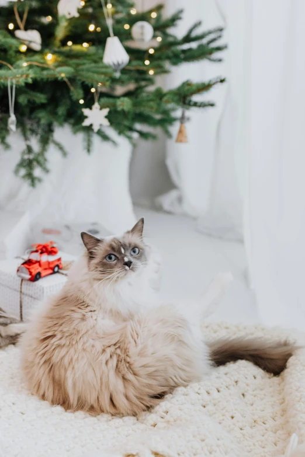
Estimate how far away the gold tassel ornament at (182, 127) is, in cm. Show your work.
Endpoints: (182, 109), (182, 143)
Actual span ~ 12.8 cm
Span in the image = 143 - 109 = 34 px
Focal length ~ 450 px
Distance from the camera = focal length * actual span / span in the image = 450 * 12.8 / 34 = 169.4 cm
